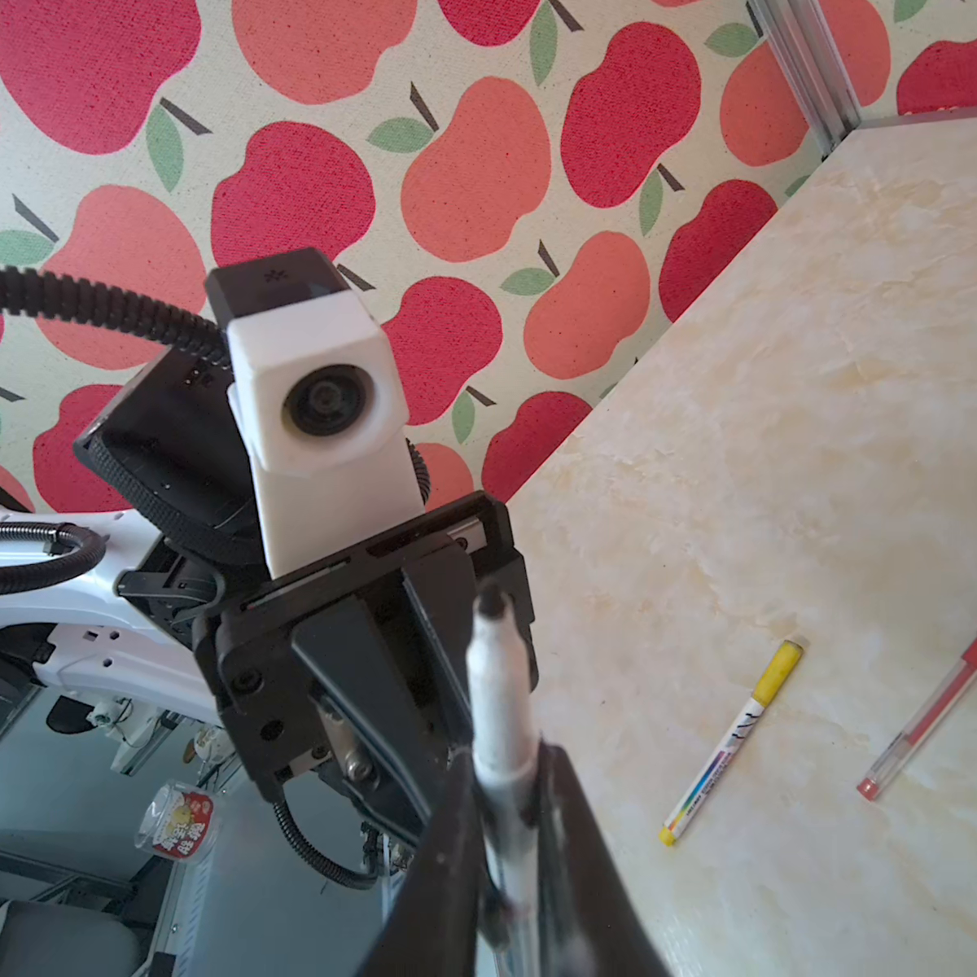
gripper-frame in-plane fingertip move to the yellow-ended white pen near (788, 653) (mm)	right 179 / down 162
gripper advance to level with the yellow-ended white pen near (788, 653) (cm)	20
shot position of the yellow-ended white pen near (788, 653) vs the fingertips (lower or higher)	higher
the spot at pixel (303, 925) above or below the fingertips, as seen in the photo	below
